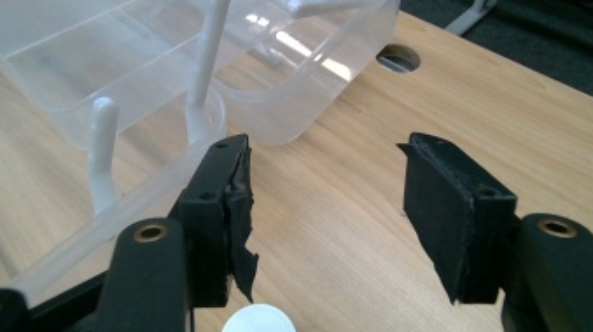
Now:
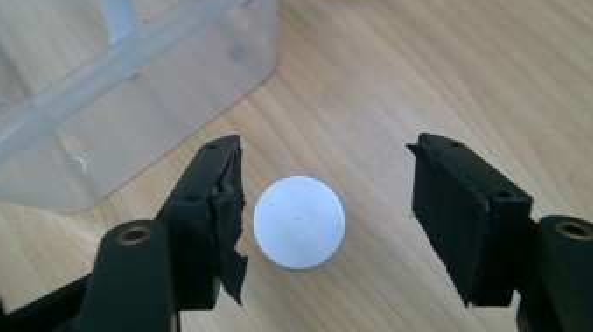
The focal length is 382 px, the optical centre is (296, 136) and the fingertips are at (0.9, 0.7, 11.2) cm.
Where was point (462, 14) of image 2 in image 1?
[380, 149]
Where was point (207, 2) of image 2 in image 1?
[176, 169]
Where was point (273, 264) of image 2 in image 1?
out of view
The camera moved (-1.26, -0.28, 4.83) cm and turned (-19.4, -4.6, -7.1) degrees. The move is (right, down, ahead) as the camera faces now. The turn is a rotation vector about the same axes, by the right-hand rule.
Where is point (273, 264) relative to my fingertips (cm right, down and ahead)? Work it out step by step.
Same point in image 1: out of view, so can't triangulate
Estimated depth ≈ 20.7 cm
Right of the camera = (x - centre x) * depth / focal length = (273 - 296) * 20.7 / 382 = -1.2 cm
Down from the camera = (y - centre y) * depth / focal length = (264 - 136) * 20.7 / 382 = 6.9 cm
Offset = (right, down, depth) - fingertips = (-1.2, 6.9, 20.7) - (0.9, 0.7, 11.2) = (-2.1, 6.2, 9.5) cm
Between the fingers? no
